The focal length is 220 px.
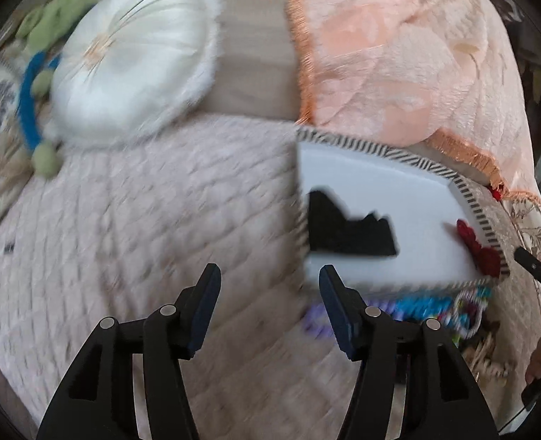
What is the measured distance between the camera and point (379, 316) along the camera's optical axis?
71 millimetres

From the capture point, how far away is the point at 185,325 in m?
0.070

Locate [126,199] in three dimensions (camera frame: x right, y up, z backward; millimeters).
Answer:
(-174, 24, -221)

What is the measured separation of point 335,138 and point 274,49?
0.228 metres

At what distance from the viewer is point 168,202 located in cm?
22.7

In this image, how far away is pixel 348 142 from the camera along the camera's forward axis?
29.5cm

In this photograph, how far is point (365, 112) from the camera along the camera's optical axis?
0.356 metres

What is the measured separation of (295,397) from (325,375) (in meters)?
0.028

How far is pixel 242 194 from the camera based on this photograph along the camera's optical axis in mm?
249

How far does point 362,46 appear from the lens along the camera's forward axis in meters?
0.266

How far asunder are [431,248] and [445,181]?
196 millimetres

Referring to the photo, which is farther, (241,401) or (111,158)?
(111,158)

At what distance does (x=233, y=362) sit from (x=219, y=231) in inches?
4.86

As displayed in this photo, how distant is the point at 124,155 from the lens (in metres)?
0.275

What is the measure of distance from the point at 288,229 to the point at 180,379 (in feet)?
0.610

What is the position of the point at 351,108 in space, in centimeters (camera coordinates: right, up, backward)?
(15.6, 21.4, -35.8)

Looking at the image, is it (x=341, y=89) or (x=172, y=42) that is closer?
(x=172, y=42)

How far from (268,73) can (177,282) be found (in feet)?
1.312

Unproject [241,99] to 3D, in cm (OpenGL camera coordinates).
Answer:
(-6.0, 25.3, -40.7)

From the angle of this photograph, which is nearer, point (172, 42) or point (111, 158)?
point (172, 42)

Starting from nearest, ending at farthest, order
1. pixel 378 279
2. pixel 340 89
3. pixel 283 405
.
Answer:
pixel 283 405 < pixel 378 279 < pixel 340 89

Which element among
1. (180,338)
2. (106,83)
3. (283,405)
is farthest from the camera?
(106,83)

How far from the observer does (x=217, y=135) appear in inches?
12.94
